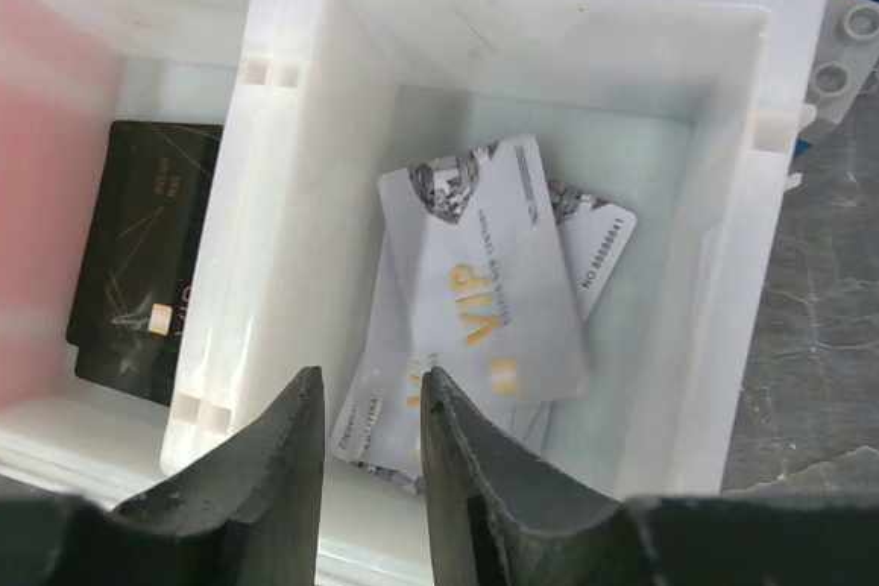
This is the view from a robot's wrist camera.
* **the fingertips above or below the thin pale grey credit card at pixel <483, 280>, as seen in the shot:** below
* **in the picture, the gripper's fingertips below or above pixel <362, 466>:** above
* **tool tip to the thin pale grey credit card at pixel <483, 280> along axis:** 2.6 inches
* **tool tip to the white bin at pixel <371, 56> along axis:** 3.9 inches
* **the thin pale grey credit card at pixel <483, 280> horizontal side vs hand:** right
